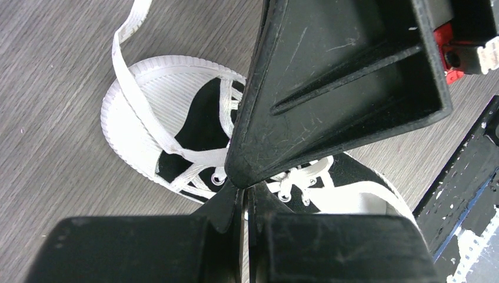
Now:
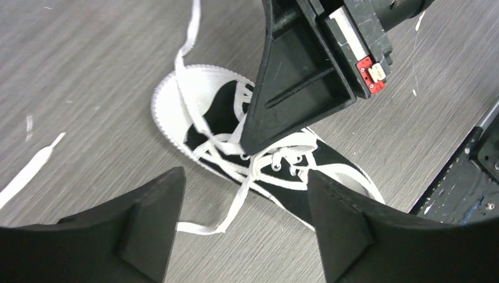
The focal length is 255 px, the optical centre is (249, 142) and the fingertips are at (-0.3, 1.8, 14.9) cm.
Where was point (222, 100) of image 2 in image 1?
[201, 108]
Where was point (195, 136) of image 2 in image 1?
[169, 164]
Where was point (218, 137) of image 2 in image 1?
[200, 163]
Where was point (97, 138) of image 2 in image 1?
[34, 171]
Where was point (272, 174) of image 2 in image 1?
[279, 206]
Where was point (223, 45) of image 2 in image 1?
[194, 20]
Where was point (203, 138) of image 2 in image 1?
[181, 165]
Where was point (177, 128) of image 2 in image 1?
[142, 158]
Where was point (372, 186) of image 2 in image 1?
[399, 200]
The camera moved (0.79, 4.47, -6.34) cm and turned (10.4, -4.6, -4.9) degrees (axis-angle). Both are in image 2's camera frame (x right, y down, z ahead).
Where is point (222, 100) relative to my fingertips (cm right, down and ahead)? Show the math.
In image 1: (201, 108)
Lens distortion: small
Corrected for the turn = (201, 108) rotated by (-10.4, 4.6, 4.9) degrees = (223, 152)
Parallax in y = 152 - 100 = 52 px
Pixels from centre = 152 - 142 = 10 px
Depth = (focal length * move down - pixels from centre * move ahead) / parallax = (255 * 4.47 - 10 * (-6.34)) / 52 = (1139.85 - (-63.4)) / 52 = 1203.25 / 52 = 23.1 cm
Right of the camera = (x - centre x) * depth / focal length = (222 - 249) * 23.1 / 255 = -2.4 cm
Down from the camera = (y - centre y) * depth / focal length = (100 - 142) * 23.1 / 255 = -3.8 cm
From the fingertips = (right, down, depth) - fingertips = (-2.4, -3.8, 23.1) - (-0.3, 1.8, 14.9) = (-2.1, -5.6, 8.2) cm
Would closing now pinch that exact spot? no
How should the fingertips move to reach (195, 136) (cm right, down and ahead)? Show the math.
In image 1: (169, 164)
Lens distortion: small
Corrected for the turn = (169, 164) rotated by (-10.4, 4.6, 4.9) degrees = (185, 205)
Parallax in y = 205 - 136 = 69 px
Pixels from centre = 205 - 142 = 63 px
Depth = (focal length * move down - pixels from centre * move ahead) / parallax = (255 * 4.47 - 63 * (-6.34)) / 69 = (1139.85 - (-399.42)) / 69 = 1539.27 / 69 = 22.3 cm
Right of the camera = (x - centre x) * depth / focal length = (195 - 249) * 22.3 / 255 = -4.7 cm
Down from the camera = (y - centre y) * depth / focal length = (136 - 142) * 22.3 / 255 = -0.5 cm
From the fingertips = (right, down, depth) - fingertips = (-4.7, -0.5, 22.3) - (-0.3, 1.8, 14.9) = (-4.4, -2.3, 7.4) cm
Would closing now pinch that exact spot? no
